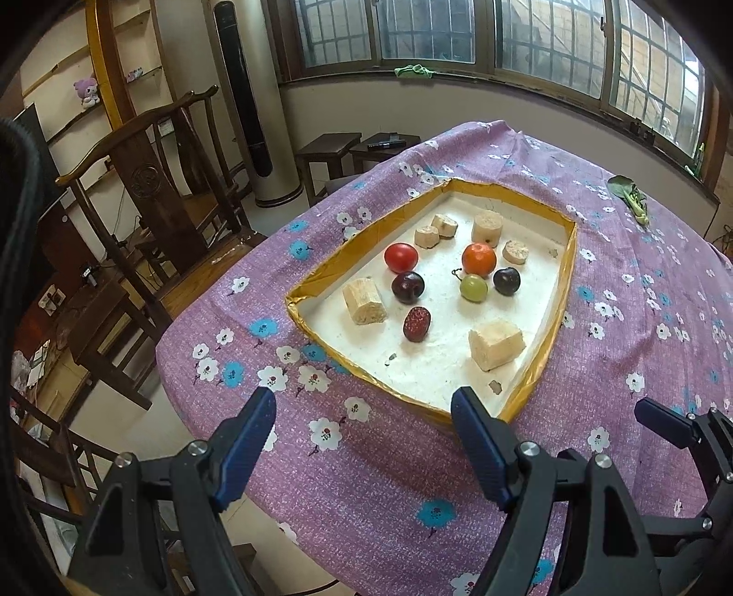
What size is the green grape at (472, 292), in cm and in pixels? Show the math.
Actual size ≈ 2.5 cm
Endpoints: (470, 302), (478, 275)
Size in the image = √((478 − 470)² + (302 − 275)²) = 28 px
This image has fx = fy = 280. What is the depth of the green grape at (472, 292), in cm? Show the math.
Depth = focal length × actual size ÷ size in the image = 280 × 2.5 ÷ 28 = 25.0 cm
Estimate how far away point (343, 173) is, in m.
1.370
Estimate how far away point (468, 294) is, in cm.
24.1
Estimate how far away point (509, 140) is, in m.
0.528
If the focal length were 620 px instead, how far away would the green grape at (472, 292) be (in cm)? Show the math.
Depth = focal length × actual size ÷ size in the image = 620 × 2.5 ÷ 28 = 55.4 cm
